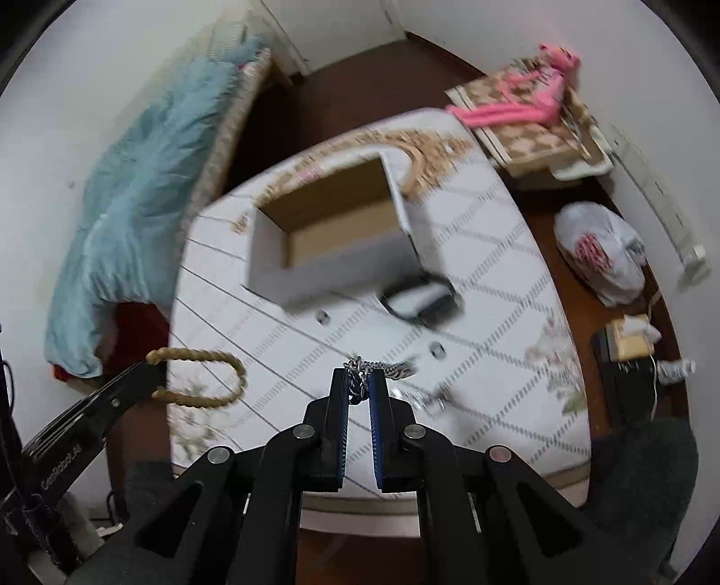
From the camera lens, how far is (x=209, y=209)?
0.509 metres

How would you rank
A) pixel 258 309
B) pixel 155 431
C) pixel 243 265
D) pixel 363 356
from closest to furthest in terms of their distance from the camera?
pixel 363 356 → pixel 258 309 → pixel 243 265 → pixel 155 431

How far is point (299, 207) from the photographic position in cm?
33.6

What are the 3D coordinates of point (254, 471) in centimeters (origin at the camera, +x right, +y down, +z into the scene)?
(-2.9, 4.7, 6.5)

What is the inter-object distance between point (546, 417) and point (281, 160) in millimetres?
1450

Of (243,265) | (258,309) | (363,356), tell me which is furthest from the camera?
(243,265)

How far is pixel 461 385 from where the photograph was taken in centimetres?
23.3

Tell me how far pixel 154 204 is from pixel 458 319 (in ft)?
2.027

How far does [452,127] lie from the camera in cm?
33.8

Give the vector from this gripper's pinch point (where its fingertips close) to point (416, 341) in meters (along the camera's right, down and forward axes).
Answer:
(0.055, -0.002, 0.133)

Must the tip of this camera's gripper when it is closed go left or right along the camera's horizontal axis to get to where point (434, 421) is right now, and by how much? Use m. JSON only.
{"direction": "right", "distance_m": 0.068}

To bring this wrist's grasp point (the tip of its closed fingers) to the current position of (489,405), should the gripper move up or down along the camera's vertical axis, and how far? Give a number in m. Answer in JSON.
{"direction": "down", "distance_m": 0.052}

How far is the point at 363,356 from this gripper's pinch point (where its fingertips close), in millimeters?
148

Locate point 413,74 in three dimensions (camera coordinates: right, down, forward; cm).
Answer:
(31.9, -132.2, 115.5)

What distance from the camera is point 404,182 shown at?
33.3 cm

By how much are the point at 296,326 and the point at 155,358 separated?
18.7cm

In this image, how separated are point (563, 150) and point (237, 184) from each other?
147.7 centimetres

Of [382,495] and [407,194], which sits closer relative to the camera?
[382,495]

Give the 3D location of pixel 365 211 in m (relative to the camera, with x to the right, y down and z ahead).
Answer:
(0.009, -0.119, 0.337)

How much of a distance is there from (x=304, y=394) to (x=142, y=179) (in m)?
0.631

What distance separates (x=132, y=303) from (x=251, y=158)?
1.260 m

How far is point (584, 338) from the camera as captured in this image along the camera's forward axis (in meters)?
0.528

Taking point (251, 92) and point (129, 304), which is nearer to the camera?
point (129, 304)

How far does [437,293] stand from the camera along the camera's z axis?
0.269 m

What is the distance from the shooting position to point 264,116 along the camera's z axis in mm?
1581

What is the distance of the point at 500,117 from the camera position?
1.850 ft

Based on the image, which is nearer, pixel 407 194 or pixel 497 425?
pixel 497 425
